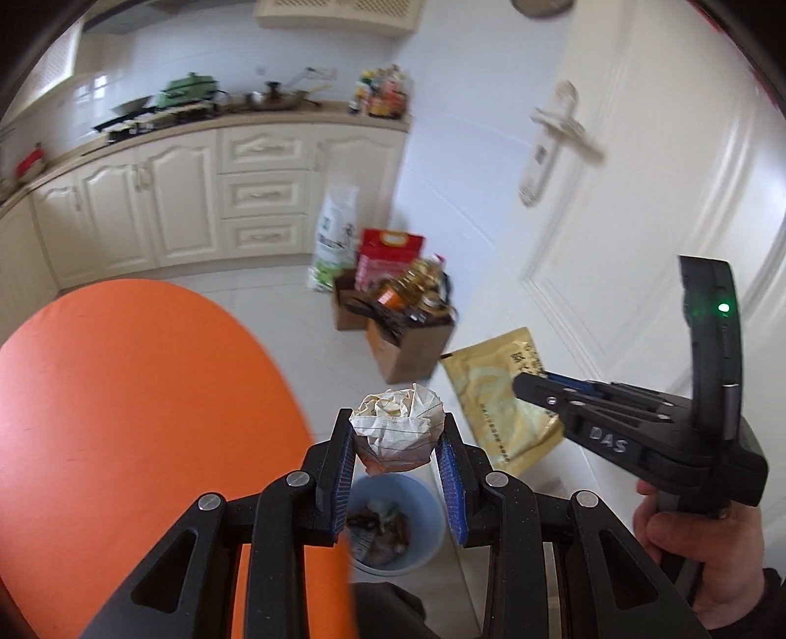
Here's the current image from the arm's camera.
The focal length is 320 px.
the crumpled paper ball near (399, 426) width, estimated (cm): 3
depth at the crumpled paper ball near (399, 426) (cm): 11
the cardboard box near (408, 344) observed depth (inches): 38
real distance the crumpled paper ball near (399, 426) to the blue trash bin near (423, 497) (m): 0.73
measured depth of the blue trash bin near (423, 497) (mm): 734
